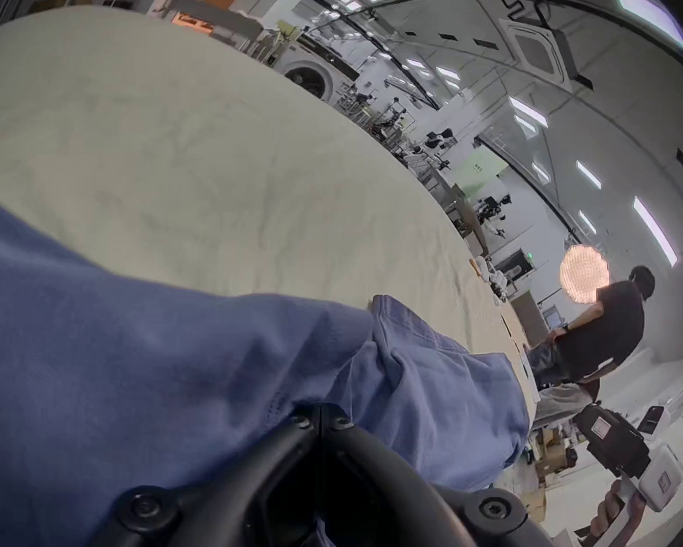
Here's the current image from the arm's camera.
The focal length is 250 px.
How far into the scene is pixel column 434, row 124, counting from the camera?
Looks like 6.121 metres.

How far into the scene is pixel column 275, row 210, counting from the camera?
Looks like 0.176 metres.

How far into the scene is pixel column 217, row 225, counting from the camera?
Looks like 0.129 metres.

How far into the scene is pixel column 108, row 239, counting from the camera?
Looks like 0.078 metres.

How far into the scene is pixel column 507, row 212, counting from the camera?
Looks like 4.115 metres.

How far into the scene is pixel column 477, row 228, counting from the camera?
Looks like 2.522 metres.

